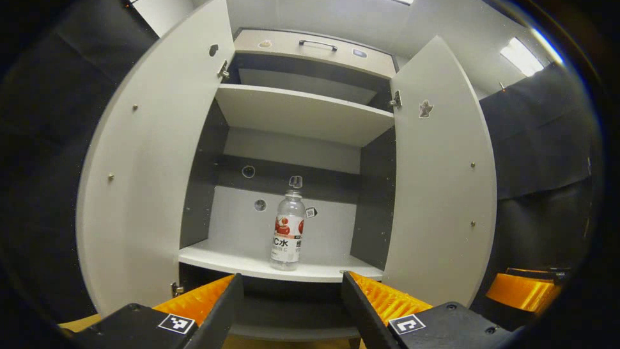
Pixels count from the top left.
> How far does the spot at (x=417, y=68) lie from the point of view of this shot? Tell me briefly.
Seen from the camera, the spot at (x=417, y=68) lies at a depth of 0.367m.
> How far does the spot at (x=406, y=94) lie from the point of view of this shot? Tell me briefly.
Seen from the camera, the spot at (x=406, y=94) lies at a depth of 0.424m.
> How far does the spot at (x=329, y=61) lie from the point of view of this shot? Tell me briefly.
Seen from the camera, the spot at (x=329, y=61) lies at a depth of 0.492m.
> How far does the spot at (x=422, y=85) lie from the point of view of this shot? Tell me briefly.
Seen from the camera, the spot at (x=422, y=85) lies at a depth of 0.357m.
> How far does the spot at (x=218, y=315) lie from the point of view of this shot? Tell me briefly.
Seen from the camera, the spot at (x=218, y=315) lies at a depth of 0.078m.
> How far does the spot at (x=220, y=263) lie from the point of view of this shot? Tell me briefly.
Seen from the camera, the spot at (x=220, y=263) lies at a depth of 0.348m.
